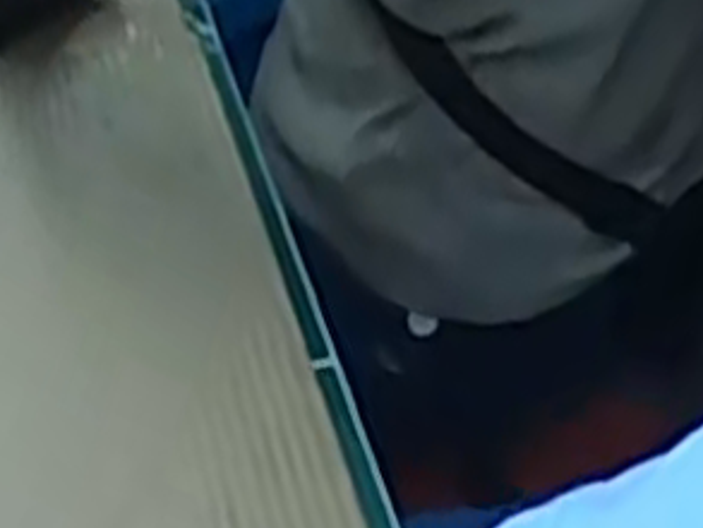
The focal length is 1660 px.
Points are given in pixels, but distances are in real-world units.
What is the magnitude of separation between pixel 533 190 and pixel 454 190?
0.141 feet

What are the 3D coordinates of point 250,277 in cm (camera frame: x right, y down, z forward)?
(-4.1, 0.5, 67.8)

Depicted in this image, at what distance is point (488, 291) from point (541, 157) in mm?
80

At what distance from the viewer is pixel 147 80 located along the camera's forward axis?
0.812 meters

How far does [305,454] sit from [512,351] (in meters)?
0.382

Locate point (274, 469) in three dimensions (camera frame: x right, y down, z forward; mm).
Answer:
(-27, 72, 584)

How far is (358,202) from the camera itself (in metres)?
0.890

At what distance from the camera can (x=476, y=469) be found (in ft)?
3.376

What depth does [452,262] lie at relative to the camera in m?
0.882

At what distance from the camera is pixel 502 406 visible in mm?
993

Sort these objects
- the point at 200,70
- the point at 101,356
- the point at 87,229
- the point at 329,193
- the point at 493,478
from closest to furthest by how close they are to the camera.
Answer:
the point at 101,356 → the point at 87,229 → the point at 200,70 → the point at 329,193 → the point at 493,478

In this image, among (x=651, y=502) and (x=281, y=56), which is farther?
(x=281, y=56)

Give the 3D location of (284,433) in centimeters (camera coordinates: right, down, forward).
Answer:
(-2.4, 6.1, 59.6)

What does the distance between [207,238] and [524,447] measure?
37.6cm

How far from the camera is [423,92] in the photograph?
87.3cm

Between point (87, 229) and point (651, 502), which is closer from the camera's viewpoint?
point (651, 502)

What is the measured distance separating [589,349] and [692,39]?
0.194 meters

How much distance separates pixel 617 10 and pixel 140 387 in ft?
1.349

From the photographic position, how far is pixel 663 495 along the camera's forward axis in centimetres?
31.1

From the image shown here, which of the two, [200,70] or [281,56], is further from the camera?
[281,56]

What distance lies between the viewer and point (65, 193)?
29.55 inches

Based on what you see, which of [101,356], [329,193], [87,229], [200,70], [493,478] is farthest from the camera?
[493,478]

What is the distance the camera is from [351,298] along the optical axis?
0.929 metres
